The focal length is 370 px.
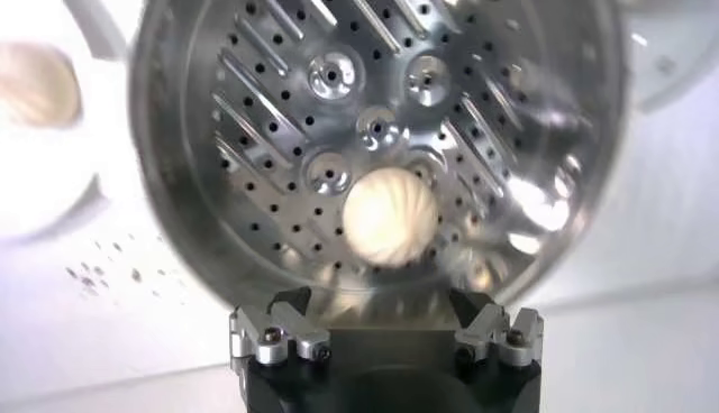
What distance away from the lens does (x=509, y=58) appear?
0.278m

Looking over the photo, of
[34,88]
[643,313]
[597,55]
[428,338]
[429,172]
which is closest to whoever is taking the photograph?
[428,338]

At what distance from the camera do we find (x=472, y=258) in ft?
1.024

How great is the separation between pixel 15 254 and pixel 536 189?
54.9 cm

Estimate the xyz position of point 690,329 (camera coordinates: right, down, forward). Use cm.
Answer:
(43.5, 16.1, 48.6)

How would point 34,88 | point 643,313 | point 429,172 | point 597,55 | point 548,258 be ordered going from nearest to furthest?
point 597,55, point 548,258, point 429,172, point 34,88, point 643,313

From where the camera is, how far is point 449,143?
0.294 meters

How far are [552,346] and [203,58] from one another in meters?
0.509

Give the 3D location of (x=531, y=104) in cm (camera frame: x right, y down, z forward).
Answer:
(13.2, -8.1, 28.8)

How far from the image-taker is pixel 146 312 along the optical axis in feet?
1.495

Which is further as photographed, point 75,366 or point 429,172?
point 75,366

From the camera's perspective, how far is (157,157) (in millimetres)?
215

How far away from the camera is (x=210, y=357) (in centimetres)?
48.5

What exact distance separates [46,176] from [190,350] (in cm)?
26.2

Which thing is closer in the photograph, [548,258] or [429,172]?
[548,258]

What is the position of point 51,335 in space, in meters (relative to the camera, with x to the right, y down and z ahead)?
(-0.382, 0.155, 0.446)

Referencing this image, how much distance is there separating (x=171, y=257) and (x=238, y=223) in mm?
213

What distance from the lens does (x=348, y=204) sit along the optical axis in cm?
27.8

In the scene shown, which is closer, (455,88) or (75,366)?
(455,88)

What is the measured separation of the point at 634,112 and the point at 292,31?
45.3 centimetres

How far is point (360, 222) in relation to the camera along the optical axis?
0.269 meters

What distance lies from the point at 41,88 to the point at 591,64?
18.93 inches

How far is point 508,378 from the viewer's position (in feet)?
0.455
